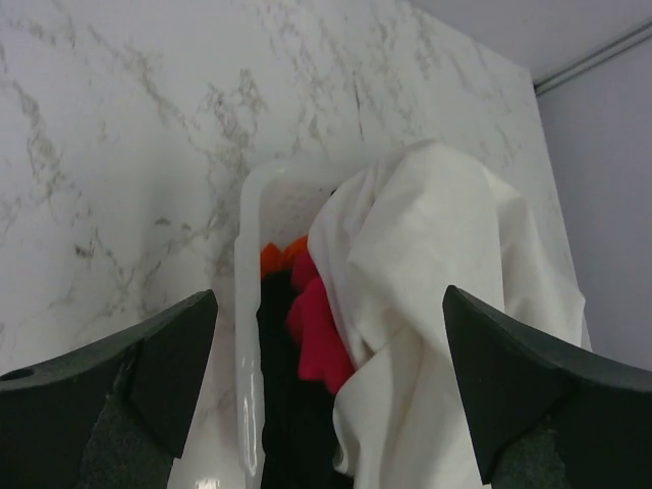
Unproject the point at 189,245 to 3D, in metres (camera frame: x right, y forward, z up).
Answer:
(-0.122, 0.344, 0.001)

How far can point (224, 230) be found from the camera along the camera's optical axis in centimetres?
36.5

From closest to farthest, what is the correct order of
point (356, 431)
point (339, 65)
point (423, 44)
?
1. point (356, 431)
2. point (339, 65)
3. point (423, 44)

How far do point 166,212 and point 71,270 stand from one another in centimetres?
8.4

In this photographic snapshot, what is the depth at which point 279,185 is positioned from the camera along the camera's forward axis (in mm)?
297

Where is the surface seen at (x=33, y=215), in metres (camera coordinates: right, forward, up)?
(-0.214, 0.282, 0.022)

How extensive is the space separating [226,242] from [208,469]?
0.612 ft

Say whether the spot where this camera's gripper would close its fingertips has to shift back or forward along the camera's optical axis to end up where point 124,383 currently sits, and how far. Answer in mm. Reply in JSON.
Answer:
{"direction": "back", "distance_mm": 66}

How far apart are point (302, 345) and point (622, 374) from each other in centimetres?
19.0

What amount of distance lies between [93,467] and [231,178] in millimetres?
329

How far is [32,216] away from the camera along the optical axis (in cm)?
28.2

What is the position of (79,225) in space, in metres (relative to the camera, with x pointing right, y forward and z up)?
(-0.190, 0.298, 0.016)

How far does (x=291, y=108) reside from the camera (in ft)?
1.45

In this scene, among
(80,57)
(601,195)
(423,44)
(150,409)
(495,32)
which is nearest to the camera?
(150,409)

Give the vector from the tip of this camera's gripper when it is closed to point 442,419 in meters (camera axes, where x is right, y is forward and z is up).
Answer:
(0.057, 0.048, -0.067)

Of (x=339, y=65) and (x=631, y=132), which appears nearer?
(x=339, y=65)

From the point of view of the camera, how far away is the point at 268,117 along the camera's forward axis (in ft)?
1.38

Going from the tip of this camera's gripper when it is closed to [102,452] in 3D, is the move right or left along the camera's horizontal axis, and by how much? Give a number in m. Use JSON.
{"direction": "left", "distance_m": 0.042}

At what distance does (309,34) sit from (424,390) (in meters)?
0.44

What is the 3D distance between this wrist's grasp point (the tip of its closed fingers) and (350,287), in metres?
0.07

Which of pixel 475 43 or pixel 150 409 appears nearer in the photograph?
pixel 150 409

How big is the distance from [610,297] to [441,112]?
1.686 feet

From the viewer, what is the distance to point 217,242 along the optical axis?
1.176 feet

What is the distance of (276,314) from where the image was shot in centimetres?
26.3

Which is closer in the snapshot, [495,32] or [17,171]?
[17,171]

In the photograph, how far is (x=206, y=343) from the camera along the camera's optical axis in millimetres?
136

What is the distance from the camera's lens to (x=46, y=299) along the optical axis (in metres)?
0.28
